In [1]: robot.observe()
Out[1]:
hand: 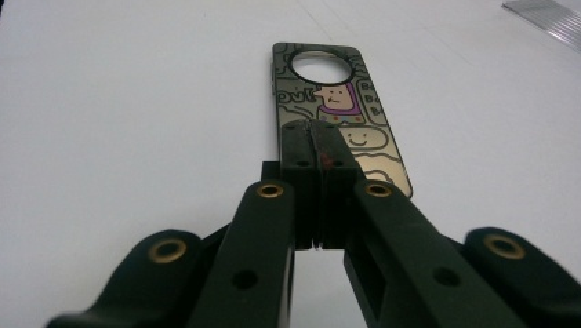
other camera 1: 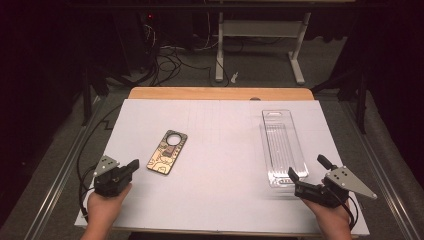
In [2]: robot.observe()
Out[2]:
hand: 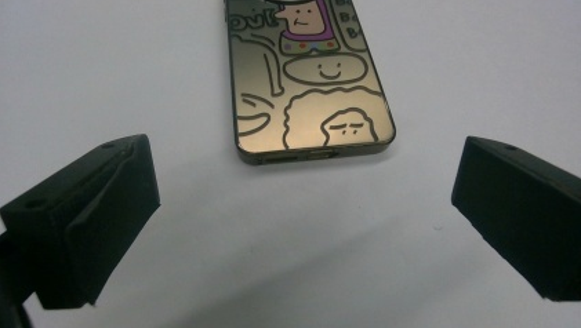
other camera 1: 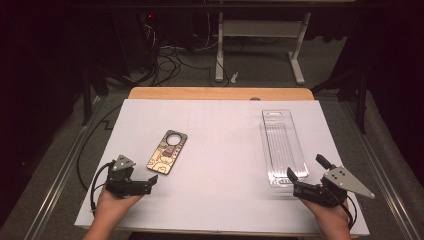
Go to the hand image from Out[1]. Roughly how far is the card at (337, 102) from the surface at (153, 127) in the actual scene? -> 13.0 cm
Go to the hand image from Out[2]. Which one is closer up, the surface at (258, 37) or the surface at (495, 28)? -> the surface at (258, 37)
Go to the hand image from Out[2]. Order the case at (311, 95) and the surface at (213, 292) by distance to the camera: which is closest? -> the surface at (213, 292)
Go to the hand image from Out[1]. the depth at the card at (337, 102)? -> 22.1 cm
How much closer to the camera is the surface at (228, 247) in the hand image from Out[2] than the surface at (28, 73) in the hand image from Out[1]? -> 9.5 cm
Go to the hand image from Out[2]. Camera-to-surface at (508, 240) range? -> 7.3 cm
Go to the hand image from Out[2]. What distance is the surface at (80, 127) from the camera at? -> 15.0 cm
